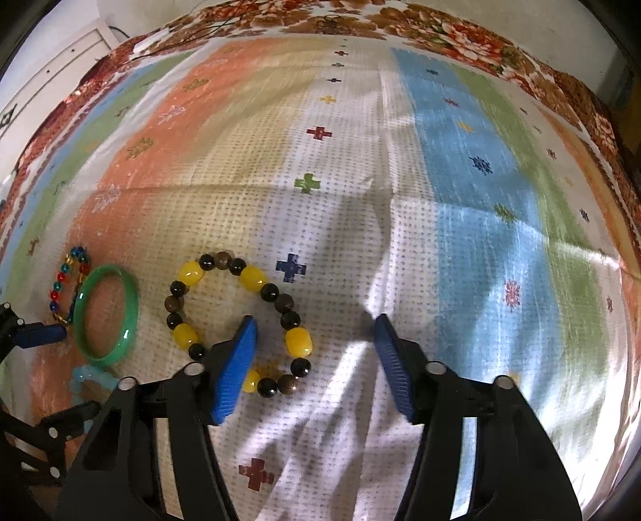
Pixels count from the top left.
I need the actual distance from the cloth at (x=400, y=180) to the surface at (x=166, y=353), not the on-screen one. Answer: 180 millimeters.
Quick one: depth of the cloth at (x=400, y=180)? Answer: 154 millimeters.
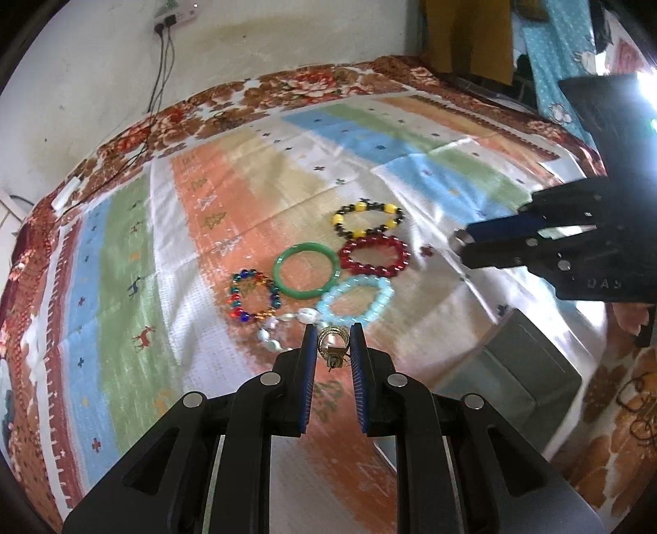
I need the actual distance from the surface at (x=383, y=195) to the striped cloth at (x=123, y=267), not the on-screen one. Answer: 404 millimeters.
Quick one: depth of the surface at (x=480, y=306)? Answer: 224 millimeters.
